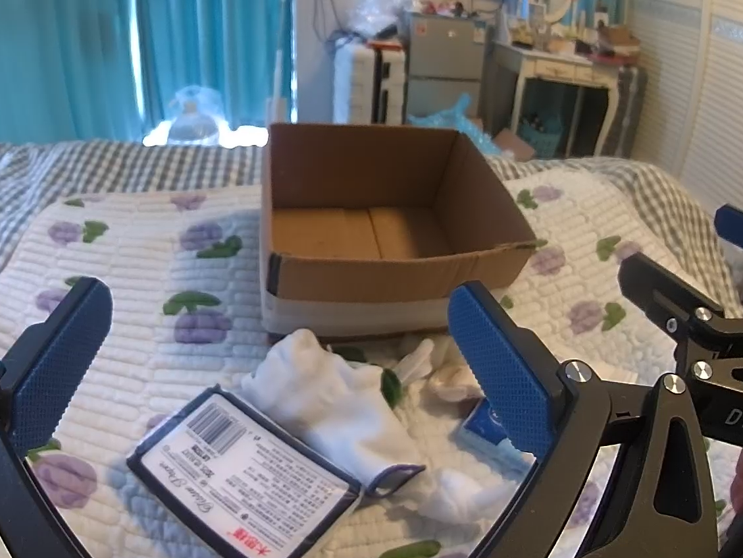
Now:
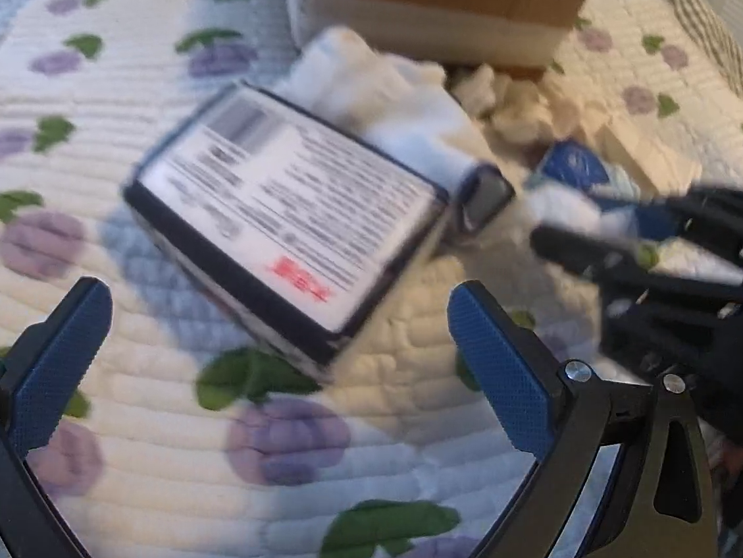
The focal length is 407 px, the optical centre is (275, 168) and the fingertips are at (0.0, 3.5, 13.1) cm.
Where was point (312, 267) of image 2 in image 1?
[258, 535]
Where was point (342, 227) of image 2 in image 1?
[279, 512]
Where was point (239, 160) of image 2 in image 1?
[212, 458]
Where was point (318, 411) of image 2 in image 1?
out of view
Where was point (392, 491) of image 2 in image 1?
out of view
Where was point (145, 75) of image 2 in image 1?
[137, 333]
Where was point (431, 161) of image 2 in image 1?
[353, 460]
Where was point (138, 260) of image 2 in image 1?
[137, 498]
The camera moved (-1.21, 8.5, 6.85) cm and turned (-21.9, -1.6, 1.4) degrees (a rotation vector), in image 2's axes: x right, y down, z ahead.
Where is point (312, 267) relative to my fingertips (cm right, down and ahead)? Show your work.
In image 1: (258, 535)
Lens distortion: too large to triangulate
Depth by eye ~ 13.0 cm
Right of the camera = (x - centre x) * depth / focal length = (312 - 275) * 13.0 / 407 = 1.2 cm
Down from the camera = (y - centre y) * depth / focal length = (267 - 168) * 13.0 / 407 = 3.2 cm
From the fingertips = (right, down, depth) - fingertips = (1.2, 3.2, 13.0) - (0.0, 3.5, 13.1) = (1.2, -0.3, -0.1) cm
Would the fingertips close on that exact spot? yes
